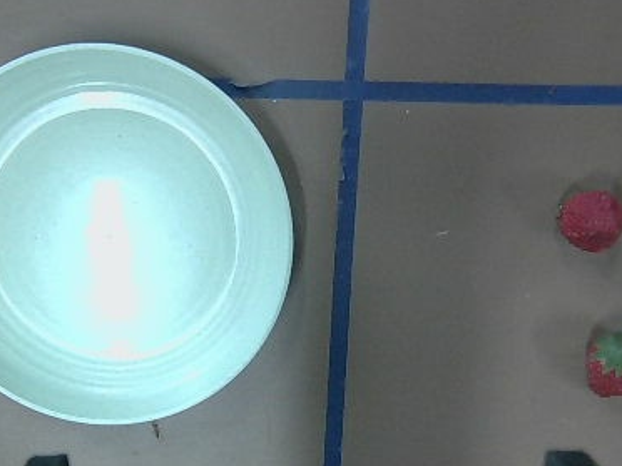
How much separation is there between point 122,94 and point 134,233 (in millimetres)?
72

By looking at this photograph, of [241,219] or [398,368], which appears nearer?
[241,219]

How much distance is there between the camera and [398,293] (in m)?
0.429

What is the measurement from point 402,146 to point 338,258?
6.7 cm

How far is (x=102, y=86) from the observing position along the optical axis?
391 millimetres

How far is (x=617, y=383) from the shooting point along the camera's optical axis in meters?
0.414

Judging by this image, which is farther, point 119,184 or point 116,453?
point 116,453

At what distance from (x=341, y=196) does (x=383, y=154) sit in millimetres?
30

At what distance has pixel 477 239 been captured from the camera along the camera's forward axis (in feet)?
1.395

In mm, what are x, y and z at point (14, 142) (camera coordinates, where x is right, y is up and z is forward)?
(-153, 47, 397)

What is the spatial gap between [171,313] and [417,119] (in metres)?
0.165

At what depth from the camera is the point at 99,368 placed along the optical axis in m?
0.418

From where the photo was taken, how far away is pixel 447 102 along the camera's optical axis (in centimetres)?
41.2

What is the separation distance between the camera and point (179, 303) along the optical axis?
0.418m

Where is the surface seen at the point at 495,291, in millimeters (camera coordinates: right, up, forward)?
(99, -32, 431)

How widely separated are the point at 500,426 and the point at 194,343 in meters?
0.179

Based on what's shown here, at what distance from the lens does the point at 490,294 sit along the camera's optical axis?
0.431 m

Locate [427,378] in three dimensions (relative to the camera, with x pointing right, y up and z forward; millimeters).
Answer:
(64, -81, 437)

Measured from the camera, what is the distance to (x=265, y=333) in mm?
407

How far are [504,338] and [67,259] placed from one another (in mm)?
241
